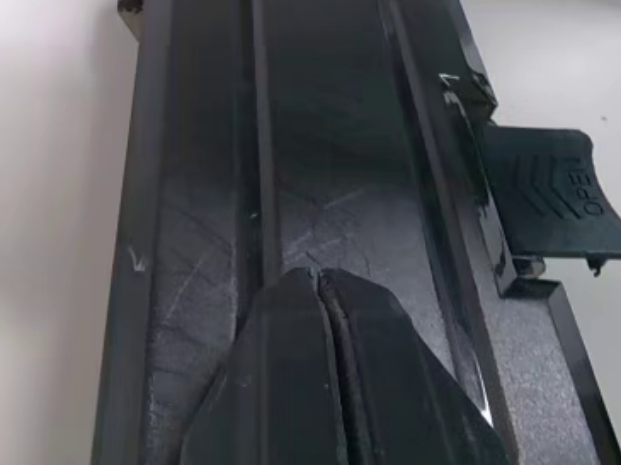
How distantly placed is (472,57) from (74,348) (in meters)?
0.112

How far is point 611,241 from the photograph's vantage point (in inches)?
5.30

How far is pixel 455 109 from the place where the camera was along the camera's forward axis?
0.146 m

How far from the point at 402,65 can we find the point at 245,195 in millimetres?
57

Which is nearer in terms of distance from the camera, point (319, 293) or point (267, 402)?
point (267, 402)

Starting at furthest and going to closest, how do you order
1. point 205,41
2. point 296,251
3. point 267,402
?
point 205,41, point 296,251, point 267,402

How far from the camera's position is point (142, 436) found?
0.082m

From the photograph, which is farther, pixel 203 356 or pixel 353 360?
pixel 203 356

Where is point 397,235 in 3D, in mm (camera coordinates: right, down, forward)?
(15, 1, 118)

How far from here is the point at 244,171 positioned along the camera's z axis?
117 millimetres

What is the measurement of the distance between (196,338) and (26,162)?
0.067 metres

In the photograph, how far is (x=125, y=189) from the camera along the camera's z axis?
11.2cm

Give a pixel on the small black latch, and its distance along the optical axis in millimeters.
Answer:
(560, 186), 139 millimeters

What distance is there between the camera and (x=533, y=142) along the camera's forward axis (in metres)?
0.146

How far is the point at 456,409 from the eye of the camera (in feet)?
0.217

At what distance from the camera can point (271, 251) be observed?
0.354 ft

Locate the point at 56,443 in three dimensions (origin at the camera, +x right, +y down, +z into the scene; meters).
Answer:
(-0.042, 0.035, 0.107)
